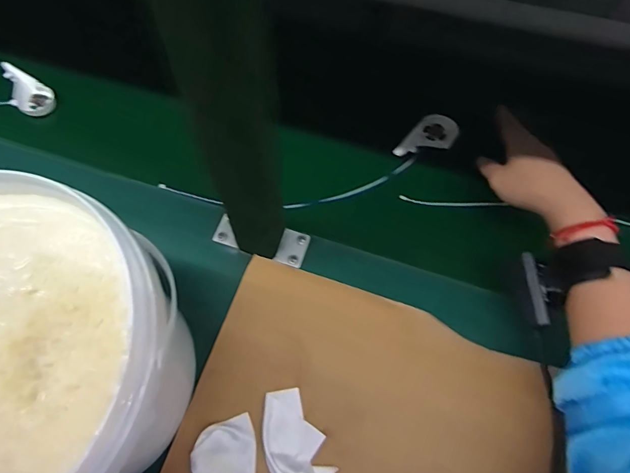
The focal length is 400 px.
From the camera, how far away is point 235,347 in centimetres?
38.4

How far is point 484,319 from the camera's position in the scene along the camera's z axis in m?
0.417

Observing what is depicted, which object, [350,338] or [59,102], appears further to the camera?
[59,102]

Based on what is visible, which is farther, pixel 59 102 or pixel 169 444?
pixel 59 102

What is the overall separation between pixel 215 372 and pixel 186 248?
297 mm

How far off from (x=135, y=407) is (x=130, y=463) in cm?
16.3

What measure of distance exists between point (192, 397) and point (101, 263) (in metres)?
0.180

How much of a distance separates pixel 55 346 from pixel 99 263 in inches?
2.22

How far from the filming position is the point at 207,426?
0.354 meters

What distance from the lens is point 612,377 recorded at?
0.974 ft

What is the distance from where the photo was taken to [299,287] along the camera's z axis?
40.9 centimetres

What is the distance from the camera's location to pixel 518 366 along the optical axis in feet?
1.265

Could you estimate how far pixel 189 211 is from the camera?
2.001ft

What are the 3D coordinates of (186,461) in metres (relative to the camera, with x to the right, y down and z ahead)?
(-0.113, 0.196, 0.341)

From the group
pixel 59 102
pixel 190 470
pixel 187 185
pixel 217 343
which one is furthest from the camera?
pixel 187 185

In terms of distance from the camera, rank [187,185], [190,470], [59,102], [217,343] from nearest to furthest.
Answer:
[190,470], [217,343], [59,102], [187,185]

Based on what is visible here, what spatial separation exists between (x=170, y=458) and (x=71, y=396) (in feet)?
0.527

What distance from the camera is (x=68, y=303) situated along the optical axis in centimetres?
23.7

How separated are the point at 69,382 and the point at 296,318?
212 mm

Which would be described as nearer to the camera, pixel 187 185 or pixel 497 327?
pixel 497 327

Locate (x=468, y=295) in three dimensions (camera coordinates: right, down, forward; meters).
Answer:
(0.155, 0.061, 0.431)

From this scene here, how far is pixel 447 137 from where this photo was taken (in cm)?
51.6

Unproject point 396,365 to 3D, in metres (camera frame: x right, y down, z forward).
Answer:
(0.077, 0.125, 0.399)
